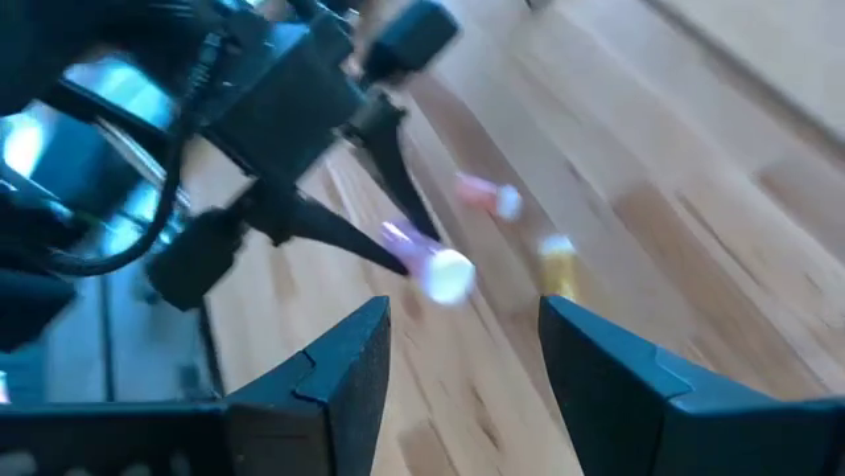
Prompt: Which side of the jaws is the white cap at [508, 198] on in the picture, left or right?
Response: Right

Prompt: Based on the image, should the gripper go right or left to steer clear of the pink bottle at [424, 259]?
Response: Right

Prompt: Toward the pink bottle: does the white cap at [508, 198] go closer to the camera or farther from the camera?
Response: Closer

